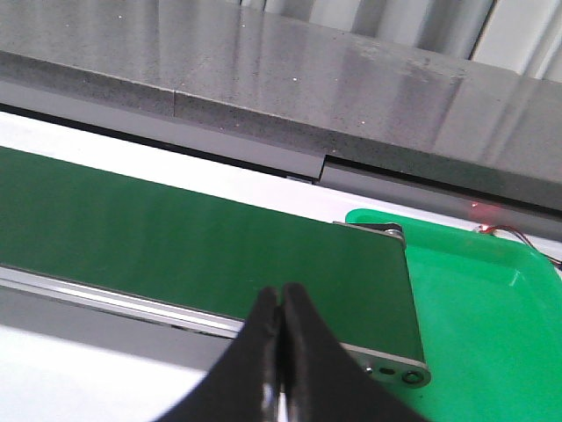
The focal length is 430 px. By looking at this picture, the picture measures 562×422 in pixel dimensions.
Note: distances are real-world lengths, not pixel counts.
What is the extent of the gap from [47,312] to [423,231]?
425mm

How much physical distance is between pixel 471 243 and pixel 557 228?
6.80 inches

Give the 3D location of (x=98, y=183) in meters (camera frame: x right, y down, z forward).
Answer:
(-0.179, -0.017, 0.434)

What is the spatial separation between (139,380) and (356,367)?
32.1 cm

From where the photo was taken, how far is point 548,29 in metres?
1.015

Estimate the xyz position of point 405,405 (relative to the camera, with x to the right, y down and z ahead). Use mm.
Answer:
(19, 30, 64)

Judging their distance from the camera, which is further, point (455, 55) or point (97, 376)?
point (455, 55)

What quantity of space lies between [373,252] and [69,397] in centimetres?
28.6

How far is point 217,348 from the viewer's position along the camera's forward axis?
1.204 feet

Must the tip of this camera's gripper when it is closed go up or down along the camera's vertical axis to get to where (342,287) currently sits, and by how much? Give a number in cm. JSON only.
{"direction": "down", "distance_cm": 4.4}

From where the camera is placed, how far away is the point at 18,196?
39.6 centimetres

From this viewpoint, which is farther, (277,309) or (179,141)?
(179,141)

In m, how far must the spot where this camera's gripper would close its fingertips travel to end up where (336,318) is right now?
0.246

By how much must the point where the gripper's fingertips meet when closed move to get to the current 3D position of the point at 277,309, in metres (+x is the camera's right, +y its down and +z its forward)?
(-0.003, -0.008, -0.019)

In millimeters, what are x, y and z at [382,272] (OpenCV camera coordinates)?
(98, 67, 406)

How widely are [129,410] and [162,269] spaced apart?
10.6 centimetres

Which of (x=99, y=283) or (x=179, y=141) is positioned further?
(x=179, y=141)

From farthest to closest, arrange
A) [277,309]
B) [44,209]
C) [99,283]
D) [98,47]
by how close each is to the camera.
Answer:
1. [98,47]
2. [44,209]
3. [99,283]
4. [277,309]

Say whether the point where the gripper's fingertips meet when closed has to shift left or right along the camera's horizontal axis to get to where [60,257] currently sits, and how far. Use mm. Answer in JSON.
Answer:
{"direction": "left", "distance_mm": 176}

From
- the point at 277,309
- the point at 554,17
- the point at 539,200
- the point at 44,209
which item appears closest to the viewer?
the point at 277,309

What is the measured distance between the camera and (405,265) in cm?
42.0

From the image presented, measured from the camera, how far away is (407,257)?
0.542 meters

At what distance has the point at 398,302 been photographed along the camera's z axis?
0.377 m

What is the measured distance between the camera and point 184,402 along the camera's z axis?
6.5 centimetres

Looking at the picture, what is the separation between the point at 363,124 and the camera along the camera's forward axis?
2.037 feet

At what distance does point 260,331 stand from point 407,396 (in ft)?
1.142

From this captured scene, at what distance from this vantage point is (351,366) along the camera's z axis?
76 millimetres
